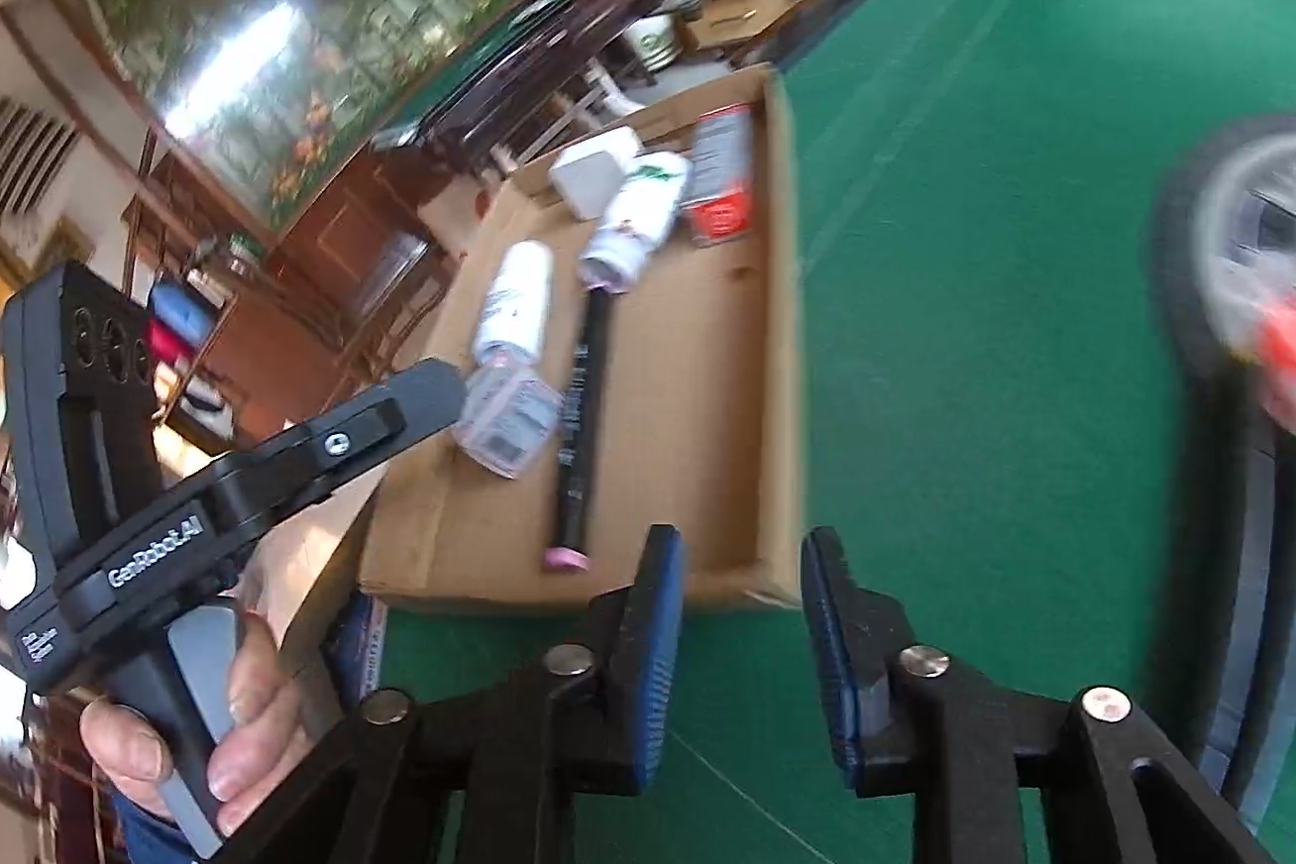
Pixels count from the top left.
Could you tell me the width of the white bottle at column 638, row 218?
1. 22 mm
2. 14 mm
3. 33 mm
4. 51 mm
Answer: 3
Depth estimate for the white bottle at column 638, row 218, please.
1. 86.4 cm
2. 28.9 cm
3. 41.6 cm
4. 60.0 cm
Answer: 2
